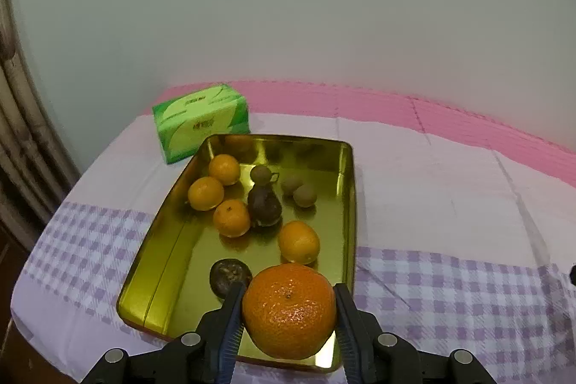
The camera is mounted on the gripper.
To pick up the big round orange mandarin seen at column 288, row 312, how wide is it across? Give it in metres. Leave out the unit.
0.037
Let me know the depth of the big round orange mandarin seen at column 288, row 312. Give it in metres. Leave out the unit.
0.092
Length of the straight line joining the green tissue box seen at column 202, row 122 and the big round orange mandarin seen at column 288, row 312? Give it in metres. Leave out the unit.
0.313
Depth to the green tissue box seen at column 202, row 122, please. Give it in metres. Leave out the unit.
0.328
